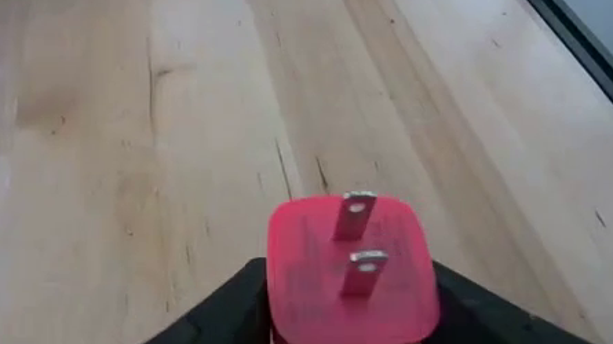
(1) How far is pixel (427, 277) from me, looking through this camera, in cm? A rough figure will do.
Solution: 9
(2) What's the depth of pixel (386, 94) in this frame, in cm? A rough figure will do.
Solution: 19
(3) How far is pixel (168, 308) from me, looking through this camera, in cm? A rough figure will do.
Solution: 13
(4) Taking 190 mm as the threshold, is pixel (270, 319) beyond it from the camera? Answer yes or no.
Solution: No.
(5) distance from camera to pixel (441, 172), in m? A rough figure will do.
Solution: 0.17
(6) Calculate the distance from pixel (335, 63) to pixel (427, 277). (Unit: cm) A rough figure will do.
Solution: 13
